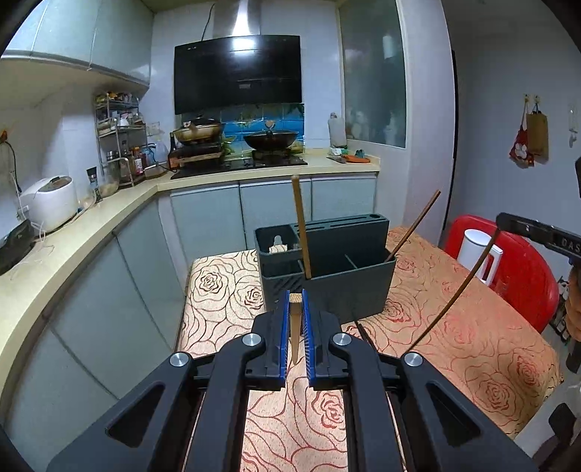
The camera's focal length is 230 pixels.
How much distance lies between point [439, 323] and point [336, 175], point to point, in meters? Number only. 0.955
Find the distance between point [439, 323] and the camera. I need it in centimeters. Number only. 33.4
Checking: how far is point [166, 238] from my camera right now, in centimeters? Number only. 113.6
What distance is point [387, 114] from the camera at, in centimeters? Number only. 99.8
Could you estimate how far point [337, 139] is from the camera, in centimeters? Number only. 150.9
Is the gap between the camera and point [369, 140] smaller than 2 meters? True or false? True.
